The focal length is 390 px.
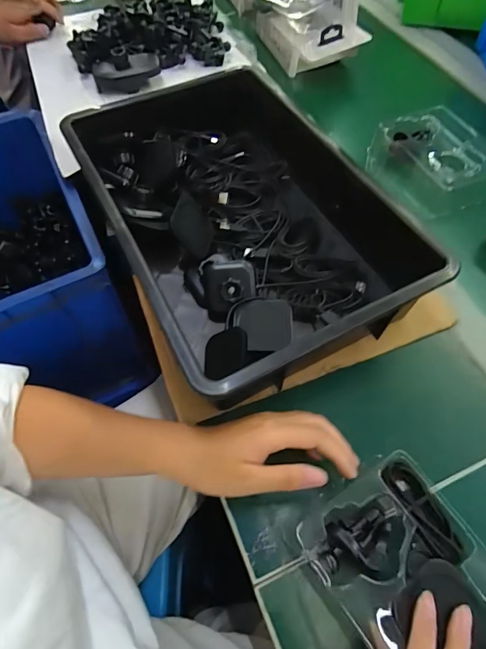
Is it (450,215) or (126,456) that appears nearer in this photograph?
(126,456)

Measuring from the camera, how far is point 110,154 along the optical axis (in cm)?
49.0

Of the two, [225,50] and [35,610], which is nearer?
[35,610]

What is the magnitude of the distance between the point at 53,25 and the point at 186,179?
0.558 metres

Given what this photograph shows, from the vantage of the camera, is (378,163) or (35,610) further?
(378,163)

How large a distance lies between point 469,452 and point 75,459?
14.40 inches

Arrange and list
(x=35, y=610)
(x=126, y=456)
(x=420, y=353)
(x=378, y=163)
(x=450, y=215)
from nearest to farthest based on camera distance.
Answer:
(x=35, y=610)
(x=126, y=456)
(x=420, y=353)
(x=450, y=215)
(x=378, y=163)

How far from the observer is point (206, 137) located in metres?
0.544

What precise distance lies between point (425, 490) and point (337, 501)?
0.243 ft

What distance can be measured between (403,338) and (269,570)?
0.864 ft

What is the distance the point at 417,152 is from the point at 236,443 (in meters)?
0.492

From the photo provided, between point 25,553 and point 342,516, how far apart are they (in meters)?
0.231

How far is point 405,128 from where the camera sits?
57.3 centimetres

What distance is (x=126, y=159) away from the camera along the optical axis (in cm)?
49.2

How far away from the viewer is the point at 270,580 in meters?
0.315

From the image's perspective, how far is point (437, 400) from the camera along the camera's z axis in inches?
15.89

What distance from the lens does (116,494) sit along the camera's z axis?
447 millimetres

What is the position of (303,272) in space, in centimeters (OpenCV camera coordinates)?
(6.7, -5.8, 43.2)

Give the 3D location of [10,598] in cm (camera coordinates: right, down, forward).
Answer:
(-14.3, 16.8, 23.8)

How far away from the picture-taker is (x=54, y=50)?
0.733 m

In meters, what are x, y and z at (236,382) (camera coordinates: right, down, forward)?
(-0.005, 0.045, 0.304)

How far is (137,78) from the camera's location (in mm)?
658

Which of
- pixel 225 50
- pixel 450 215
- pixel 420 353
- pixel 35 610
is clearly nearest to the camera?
pixel 35 610
